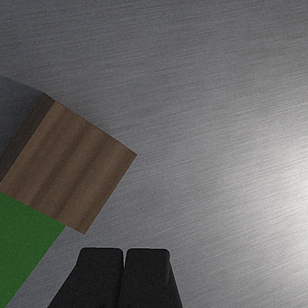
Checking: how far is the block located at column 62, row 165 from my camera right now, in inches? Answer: 6.1
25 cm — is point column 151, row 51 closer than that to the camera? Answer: yes
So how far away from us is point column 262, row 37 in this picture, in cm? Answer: 21.3
